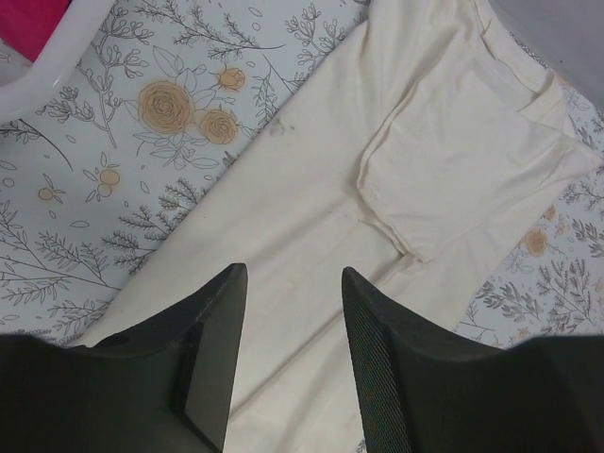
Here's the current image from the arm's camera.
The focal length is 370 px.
The sideways correction needed to align the end effector with the cloth at (389,112) is 86 millimeters right.
The axial distance from the jaws to the cloth at (389,112) is 215 millimeters.
